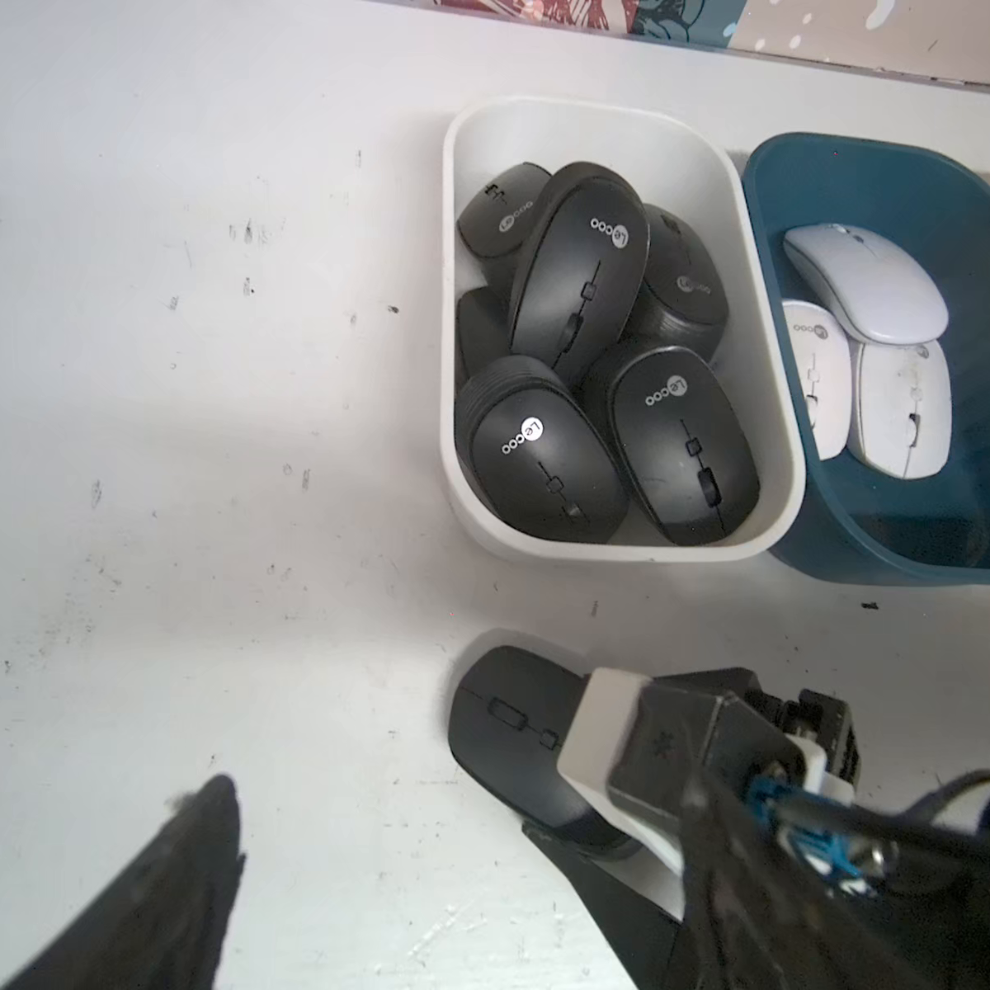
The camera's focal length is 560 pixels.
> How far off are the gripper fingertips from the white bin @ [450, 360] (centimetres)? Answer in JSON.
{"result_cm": 17.8}
